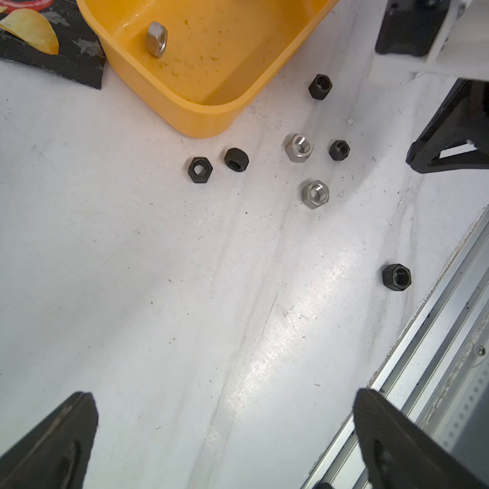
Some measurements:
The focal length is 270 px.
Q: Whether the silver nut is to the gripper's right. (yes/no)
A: no
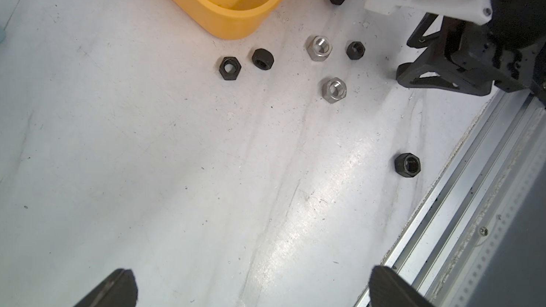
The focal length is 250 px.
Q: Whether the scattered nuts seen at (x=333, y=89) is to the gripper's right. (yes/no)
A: yes
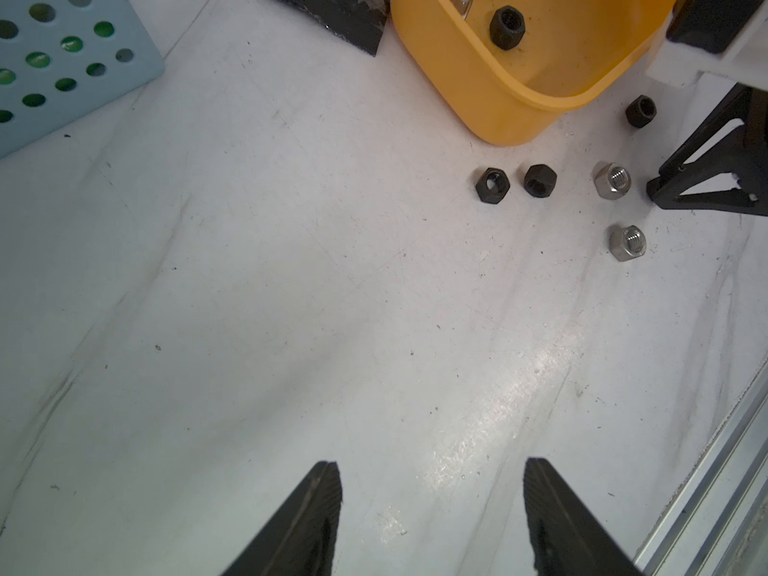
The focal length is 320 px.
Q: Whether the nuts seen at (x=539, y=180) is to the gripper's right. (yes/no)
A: yes
